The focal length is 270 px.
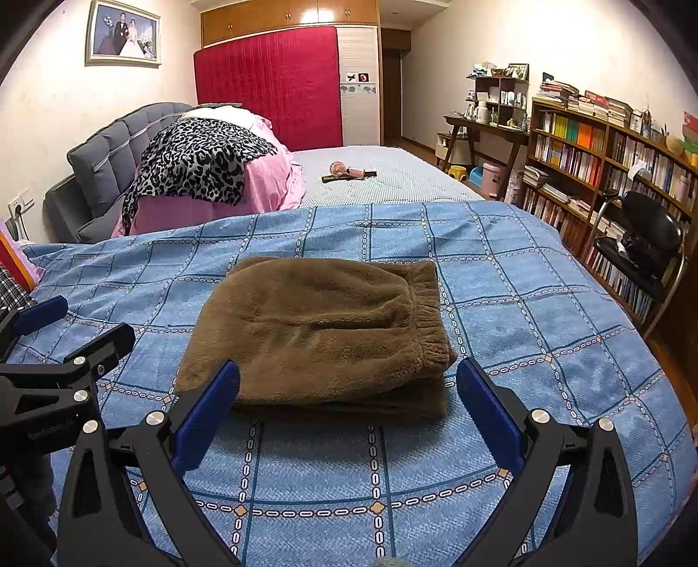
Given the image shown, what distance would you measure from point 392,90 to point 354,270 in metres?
6.06

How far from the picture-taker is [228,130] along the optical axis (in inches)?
41.97

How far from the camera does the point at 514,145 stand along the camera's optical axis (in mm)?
1774

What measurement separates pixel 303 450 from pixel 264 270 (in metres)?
0.23

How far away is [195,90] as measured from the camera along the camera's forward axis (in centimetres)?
231.3

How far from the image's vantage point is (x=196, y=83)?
227.4cm

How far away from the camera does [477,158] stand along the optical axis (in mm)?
2765

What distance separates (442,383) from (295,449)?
0.17 metres

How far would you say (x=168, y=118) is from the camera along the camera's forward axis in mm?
1498

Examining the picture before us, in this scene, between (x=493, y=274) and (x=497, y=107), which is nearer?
(x=493, y=274)

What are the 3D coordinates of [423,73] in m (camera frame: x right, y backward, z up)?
(1.368, -3.496, 3.774)

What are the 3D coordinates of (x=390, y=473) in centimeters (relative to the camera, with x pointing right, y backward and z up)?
(4.3, -21.3, -18.2)

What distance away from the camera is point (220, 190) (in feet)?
2.88

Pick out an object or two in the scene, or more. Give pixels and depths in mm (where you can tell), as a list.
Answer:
- leopard-print cloth (196,161): 825 mm
- bookshelf (611,161)
- blue checked bedspread (545,314): 352 mm
- grey headboard (114,148)

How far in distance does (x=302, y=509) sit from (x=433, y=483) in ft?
0.42

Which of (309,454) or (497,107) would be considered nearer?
(309,454)

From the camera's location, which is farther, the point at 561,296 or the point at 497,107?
the point at 497,107

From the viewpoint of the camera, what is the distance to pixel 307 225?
1.879ft
